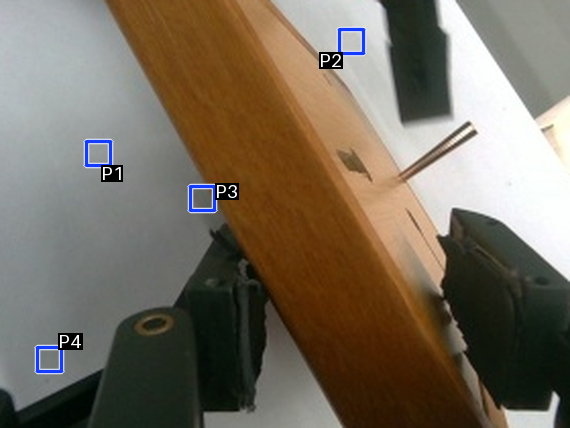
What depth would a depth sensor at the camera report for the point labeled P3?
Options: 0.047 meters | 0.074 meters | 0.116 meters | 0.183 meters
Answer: 0.183 meters
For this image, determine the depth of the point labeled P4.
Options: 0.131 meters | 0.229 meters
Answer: 0.131 meters
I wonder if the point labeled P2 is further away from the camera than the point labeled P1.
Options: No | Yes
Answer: Yes
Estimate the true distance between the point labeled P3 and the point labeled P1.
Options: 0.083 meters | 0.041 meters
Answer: 0.041 meters
